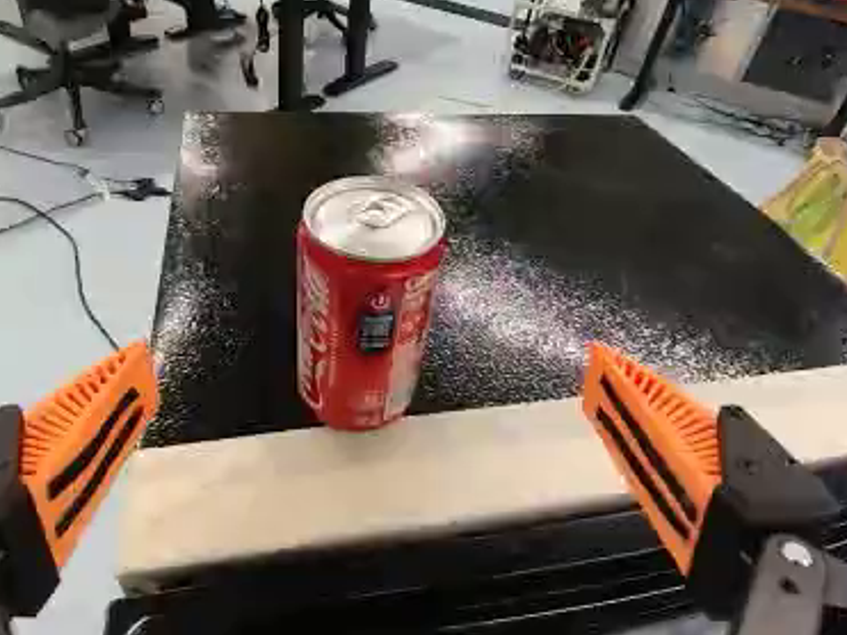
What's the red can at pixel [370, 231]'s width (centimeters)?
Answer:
approx. 5.3 cm
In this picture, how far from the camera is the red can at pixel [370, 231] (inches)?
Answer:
approx. 8.0 in
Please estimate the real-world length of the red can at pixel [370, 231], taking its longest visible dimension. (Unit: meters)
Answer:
approx. 0.114 m
